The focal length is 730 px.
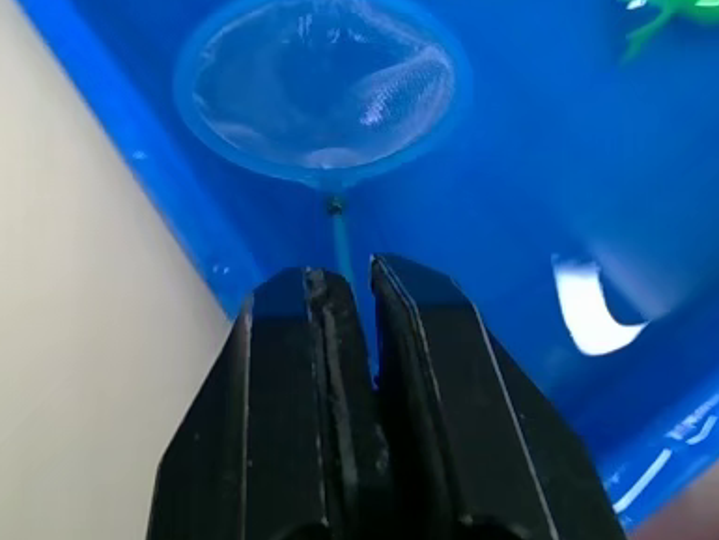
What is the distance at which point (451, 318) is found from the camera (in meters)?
0.07

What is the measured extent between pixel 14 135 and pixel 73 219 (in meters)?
0.04

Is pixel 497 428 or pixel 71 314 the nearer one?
pixel 497 428

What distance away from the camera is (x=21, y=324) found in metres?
0.22

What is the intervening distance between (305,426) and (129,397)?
156mm

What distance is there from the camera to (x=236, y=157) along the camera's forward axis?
0.565 ft

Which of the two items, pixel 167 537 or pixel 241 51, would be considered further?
pixel 241 51

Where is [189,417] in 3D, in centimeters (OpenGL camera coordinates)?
(-1.5, -1.3, -6.5)

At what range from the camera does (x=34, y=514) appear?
19.9 centimetres

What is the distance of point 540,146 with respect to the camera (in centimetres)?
18.6

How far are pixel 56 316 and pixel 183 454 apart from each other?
171mm

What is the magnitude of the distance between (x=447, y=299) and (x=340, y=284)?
0.042 feet

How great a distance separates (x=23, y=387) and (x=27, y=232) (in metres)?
0.05

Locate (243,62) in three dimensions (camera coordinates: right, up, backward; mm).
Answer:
(-29, 52, -178)

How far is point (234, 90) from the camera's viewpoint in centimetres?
17.6

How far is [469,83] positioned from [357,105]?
1.09 inches

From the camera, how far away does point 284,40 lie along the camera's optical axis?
17.9 cm

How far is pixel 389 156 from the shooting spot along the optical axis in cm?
16.9

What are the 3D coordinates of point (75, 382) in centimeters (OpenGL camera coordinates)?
(-8.2, -3.2, -20.9)

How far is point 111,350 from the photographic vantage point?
21.0cm

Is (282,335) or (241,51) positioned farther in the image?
(241,51)
